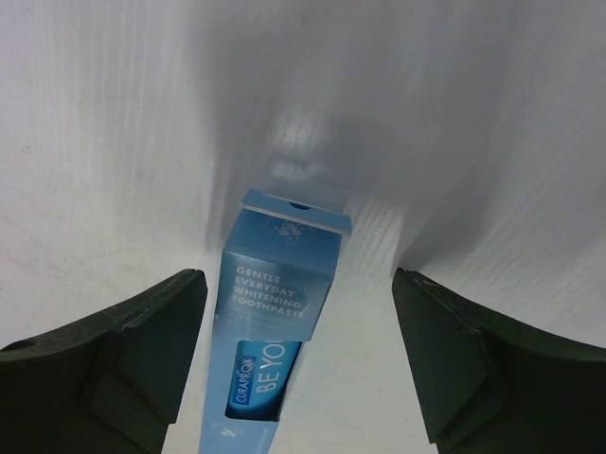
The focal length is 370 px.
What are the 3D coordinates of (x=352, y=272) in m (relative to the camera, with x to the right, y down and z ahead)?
(0.022, 0.020, 0.157)

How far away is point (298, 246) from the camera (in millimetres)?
116

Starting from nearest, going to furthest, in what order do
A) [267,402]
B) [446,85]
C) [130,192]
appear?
1. [446,85]
2. [130,192]
3. [267,402]

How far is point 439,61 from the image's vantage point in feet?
0.36

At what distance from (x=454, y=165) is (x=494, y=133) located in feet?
0.05

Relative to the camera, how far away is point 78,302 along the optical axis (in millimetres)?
196

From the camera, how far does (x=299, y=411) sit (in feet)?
0.74

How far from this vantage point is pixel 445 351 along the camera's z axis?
10.1cm

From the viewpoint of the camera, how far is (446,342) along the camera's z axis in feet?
0.33

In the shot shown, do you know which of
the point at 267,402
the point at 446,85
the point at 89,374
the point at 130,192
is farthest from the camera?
the point at 267,402

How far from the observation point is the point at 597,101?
10.8 centimetres

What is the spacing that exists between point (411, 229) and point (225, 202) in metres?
0.07

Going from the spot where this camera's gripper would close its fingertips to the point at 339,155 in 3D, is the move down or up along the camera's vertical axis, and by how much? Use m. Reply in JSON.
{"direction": "up", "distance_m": 0.043}

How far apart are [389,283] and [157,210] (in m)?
0.10

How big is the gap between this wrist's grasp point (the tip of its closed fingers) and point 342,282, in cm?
2.5

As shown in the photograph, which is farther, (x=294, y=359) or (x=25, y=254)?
(x=25, y=254)

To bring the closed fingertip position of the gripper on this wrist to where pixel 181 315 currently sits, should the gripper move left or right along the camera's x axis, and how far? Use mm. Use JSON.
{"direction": "left", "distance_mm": 38}

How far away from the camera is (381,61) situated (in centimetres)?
11.1

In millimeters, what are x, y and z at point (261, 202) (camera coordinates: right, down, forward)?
(-13, -7, 120)

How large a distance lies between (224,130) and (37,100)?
71mm

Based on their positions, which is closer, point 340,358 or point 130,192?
point 130,192

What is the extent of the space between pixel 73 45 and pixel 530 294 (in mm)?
192

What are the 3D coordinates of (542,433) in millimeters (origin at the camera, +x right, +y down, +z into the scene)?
(41, 36, 63)

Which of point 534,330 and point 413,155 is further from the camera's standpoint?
point 413,155

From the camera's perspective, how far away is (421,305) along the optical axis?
12.0 centimetres

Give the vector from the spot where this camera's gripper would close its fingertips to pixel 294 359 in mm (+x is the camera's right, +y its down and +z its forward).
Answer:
(0, 39, 11)
